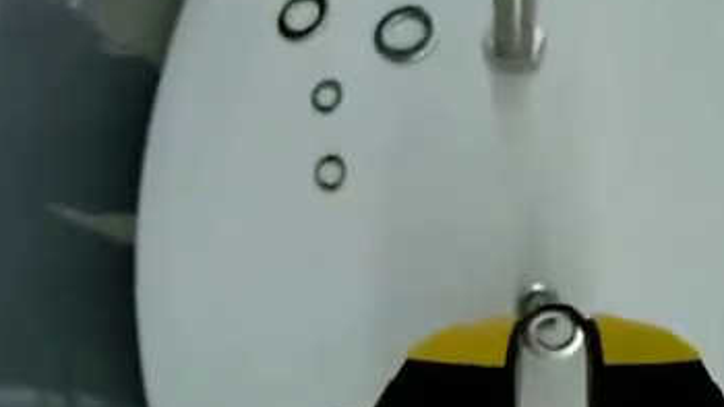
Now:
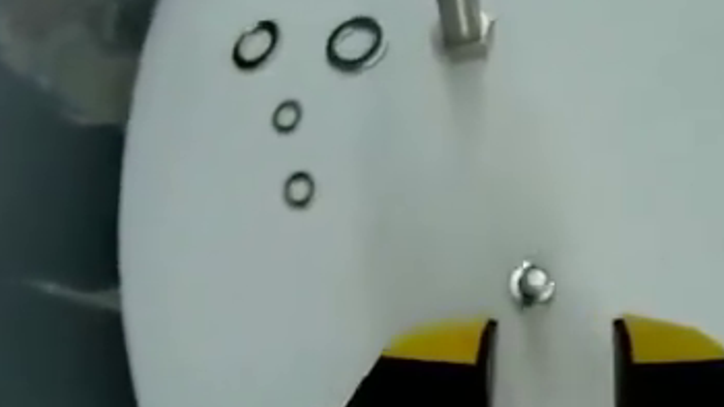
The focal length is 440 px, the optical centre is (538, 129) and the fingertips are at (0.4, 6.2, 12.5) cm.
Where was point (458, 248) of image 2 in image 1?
[481, 255]
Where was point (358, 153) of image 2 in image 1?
[394, 145]
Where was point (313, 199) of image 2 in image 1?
[343, 184]
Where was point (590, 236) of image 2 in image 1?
[611, 260]
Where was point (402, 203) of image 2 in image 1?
[431, 203]
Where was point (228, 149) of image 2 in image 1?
[263, 119]
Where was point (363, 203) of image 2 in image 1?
[390, 196]
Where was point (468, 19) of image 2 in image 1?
[522, 37]
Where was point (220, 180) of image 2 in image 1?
[251, 149]
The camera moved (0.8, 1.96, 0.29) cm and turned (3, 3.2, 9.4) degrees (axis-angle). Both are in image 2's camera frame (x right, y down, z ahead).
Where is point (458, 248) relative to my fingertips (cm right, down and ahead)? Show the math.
In image 1: (481, 255)
Lens distortion: small
Corrected for the turn = (481, 255) rotated by (-3, -3.2, -9.4) degrees = (479, 291)
Parallax in y = 291 - 248 = 43 px
Pixels from centre = 291 - 129 = 162 px
Depth = (focal length * move down - pixels from centre * move ahead) / parallax = (440 * 1.96 - 162 * 0.29) / 43 = (862.4 - 46.98) / 43 = 815.42 / 43 = 19.0 cm
Right of the camera ~ -3.6 cm
Down from the camera ~ 5.4 cm
Offset = (right, down, depth) - fingertips = (-3.6, 5.4, 19.0) - (0.4, 6.2, 12.5) = (-4.0, -0.8, 6.5) cm
Between the fingers? no
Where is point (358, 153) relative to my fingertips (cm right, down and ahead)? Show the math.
In image 1: (394, 145)
Lens distortion: small
Corrected for the turn = (394, 145) rotated by (-3, -3.2, -9.4) degrees = (372, 195)
Parallax in y = 195 - 153 = 42 px
Pixels from centre = 195 - 129 = 66 px
Depth = (focal length * move down - pixels from centre * move ahead) / parallax = (440 * 1.96 - 66 * 0.29) / 42 = (862.4 - 19.14) / 42 = 843.26 / 42 = 20.1 cm
Right of the camera ~ -8.7 cm
Down from the camera ~ 1.2 cm
Offset = (right, down, depth) - fingertips = (-8.7, 1.2, 20.1) - (0.4, 6.2, 12.5) = (-9.1, -5.0, 7.6) cm
Between the fingers? no
